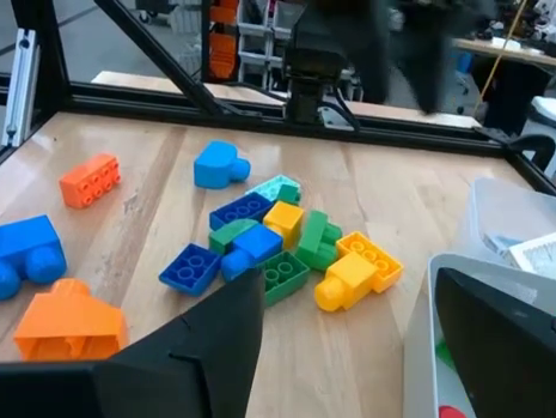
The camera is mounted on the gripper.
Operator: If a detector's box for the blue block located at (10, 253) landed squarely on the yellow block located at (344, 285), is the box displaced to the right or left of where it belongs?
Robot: right
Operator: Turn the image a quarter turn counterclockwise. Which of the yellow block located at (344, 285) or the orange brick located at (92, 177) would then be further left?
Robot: the orange brick
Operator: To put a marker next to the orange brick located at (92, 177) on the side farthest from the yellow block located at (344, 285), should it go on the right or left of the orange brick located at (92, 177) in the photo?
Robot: left
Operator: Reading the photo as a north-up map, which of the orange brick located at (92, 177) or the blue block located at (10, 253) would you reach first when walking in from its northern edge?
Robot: the orange brick
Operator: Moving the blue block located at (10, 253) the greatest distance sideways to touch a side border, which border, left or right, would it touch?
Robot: right
